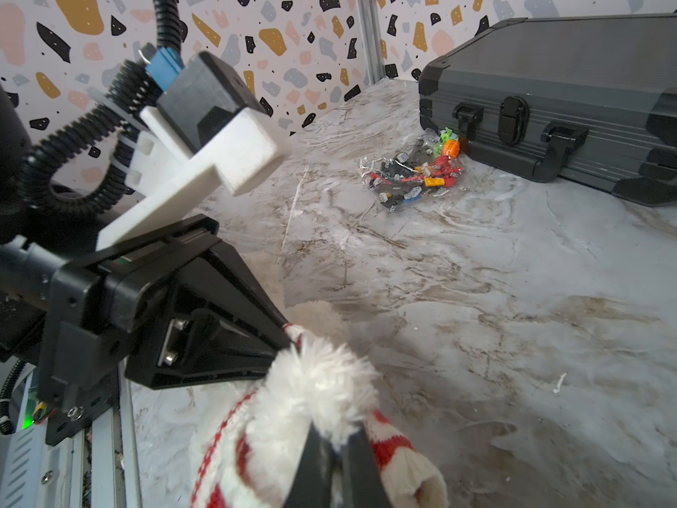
<question>Camera-to-spot at <674, 82> range in metres? No need to be exact.</question>
<answer>0.25m</answer>
<question>From the spot at <674, 82>, how far is the grey hard case at pixel <595, 87> in metres? No need to be exact.</question>
<answer>0.05m</answer>
<question>Tell me the distance from the camera to the spot at <123, 445>. (in metres) No need to be exact.</question>
<answer>0.27m</answer>
<question>From this vantage point, how far off is the grey hard case at pixel <595, 87> in metres? No need to be exact.</question>
<answer>0.27m</answer>
<question>What is the distance between the spot at <62, 228> and the spot at <462, 326>, measured point to point in metres? No need to be exact.</question>
<answer>0.28m</answer>
